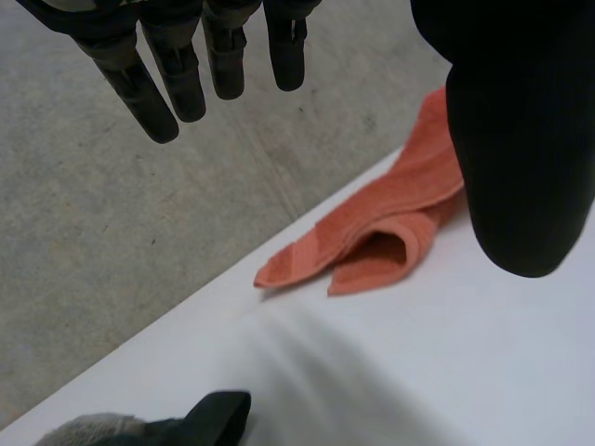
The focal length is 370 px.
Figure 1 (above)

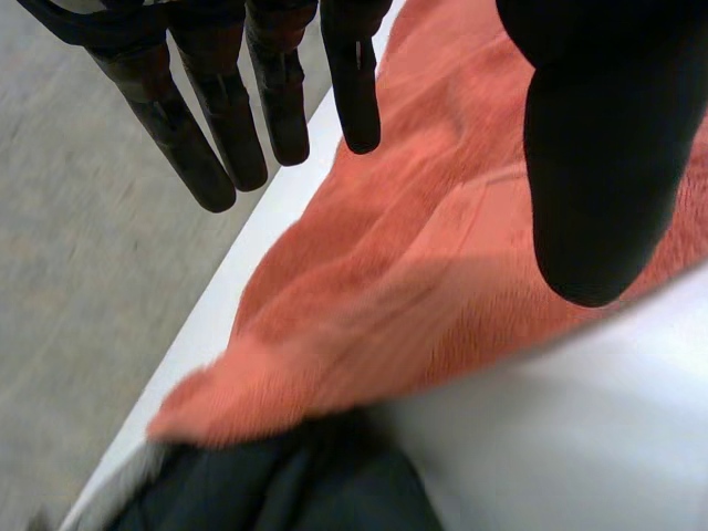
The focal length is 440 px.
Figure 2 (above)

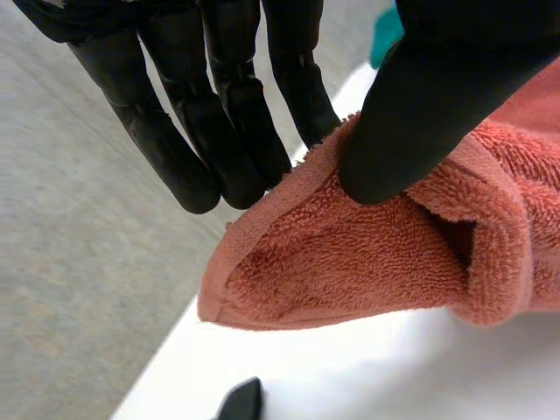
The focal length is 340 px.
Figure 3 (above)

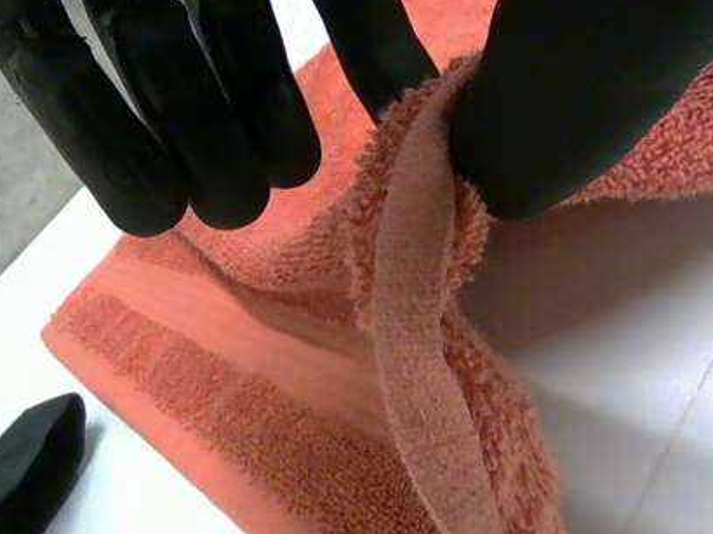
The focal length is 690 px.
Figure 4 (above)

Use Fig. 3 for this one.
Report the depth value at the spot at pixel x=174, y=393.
0.475 m

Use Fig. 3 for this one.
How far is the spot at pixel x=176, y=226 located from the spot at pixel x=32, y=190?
0.231 m

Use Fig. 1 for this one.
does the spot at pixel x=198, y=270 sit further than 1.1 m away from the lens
No

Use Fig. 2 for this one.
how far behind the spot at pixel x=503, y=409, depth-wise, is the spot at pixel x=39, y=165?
0.288 m

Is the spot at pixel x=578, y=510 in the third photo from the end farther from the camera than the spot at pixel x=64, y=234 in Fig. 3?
No

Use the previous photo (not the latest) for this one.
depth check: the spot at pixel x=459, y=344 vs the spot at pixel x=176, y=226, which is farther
The spot at pixel x=176, y=226

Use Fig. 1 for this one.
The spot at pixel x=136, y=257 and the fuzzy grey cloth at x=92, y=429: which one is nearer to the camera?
The fuzzy grey cloth at x=92, y=429

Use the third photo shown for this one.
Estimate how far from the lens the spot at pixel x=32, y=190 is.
0.521 m

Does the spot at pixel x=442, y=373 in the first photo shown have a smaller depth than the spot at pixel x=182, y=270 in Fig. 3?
Yes

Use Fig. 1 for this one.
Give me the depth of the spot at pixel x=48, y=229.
0.476 m

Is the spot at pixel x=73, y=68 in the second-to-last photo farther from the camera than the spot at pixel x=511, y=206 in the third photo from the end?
Yes

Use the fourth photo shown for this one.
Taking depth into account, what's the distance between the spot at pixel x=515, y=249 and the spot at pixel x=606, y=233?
0.028 m

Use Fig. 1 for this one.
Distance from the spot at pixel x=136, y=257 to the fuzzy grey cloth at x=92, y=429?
0.334 m

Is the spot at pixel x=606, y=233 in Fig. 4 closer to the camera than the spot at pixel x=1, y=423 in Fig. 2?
Yes

